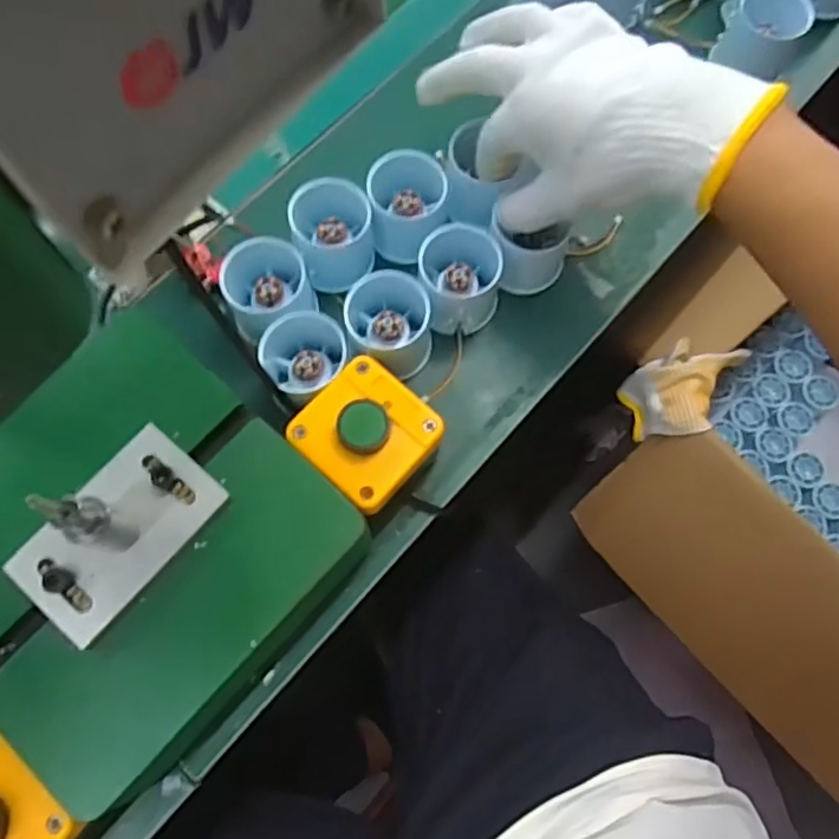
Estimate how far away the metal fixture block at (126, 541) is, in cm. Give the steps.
Edges: (41, 612), (194, 459)
Physical span ≈ 10.2 cm
Apparent span = sqrt((194 - 41)^2 + (612 - 459)^2) = 216 px
Focal length ≈ 690 px
Depth = focal length * physical span / apparent span = 690 * 10.2 / 216 = 32.6 cm
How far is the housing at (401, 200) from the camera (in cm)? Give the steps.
Edges: (406, 149), (406, 266)
Physical span ≈ 7.7 cm
Apparent span = 266 - 149 = 117 px
Depth = focal length * physical span / apparent span = 690 * 7.7 / 117 = 45.4 cm
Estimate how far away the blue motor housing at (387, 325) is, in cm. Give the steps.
Edges: (399, 270), (399, 379)
Physical span ≈ 6.9 cm
Apparent span = 379 - 270 = 109 px
Depth = focal length * physical span / apparent span = 690 * 6.9 / 109 = 43.7 cm
